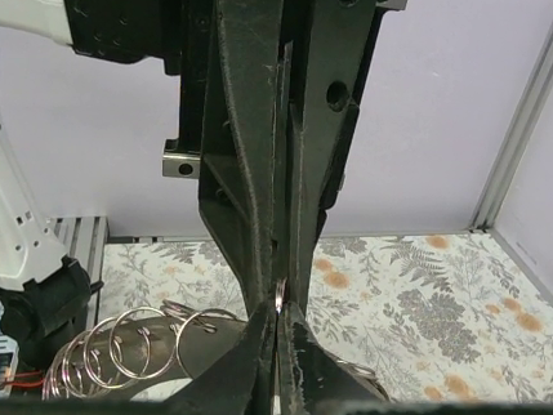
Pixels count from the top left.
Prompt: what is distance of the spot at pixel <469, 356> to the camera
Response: 687 millimeters or so.

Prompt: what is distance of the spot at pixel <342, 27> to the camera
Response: 168 millimeters or so.

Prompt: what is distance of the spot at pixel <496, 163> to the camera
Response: 952 millimeters or so.

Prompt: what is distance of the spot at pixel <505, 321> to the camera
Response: 755 millimeters or so.

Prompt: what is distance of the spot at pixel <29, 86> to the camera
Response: 732 millimeters or so.

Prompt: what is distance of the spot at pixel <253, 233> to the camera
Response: 160 millimeters or so.

